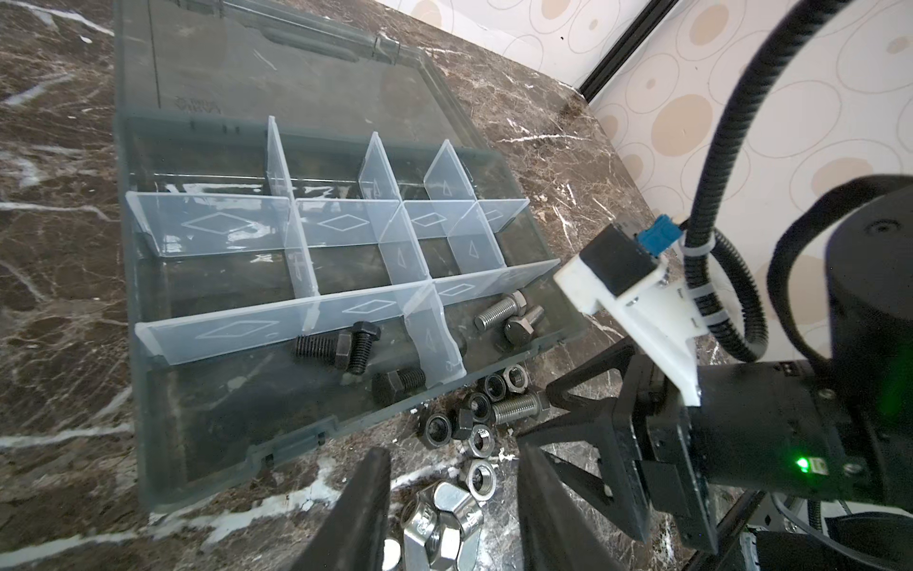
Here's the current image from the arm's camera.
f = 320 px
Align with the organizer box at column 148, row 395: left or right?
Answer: Left.
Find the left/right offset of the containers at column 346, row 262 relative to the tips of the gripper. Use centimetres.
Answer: 8.2 centimetres left.
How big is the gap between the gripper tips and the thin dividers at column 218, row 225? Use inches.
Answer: Approx. 7.4 inches.
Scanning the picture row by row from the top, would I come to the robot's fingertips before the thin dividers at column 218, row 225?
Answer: No.
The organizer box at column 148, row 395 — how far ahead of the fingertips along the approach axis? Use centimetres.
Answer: Approx. 4.2 centimetres.
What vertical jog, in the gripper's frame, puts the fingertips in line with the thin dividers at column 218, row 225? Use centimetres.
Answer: 3.2 centimetres up.
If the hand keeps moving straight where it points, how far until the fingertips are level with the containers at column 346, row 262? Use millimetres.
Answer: Approx. 174 millimetres.
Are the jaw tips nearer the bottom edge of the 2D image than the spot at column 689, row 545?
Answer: No.
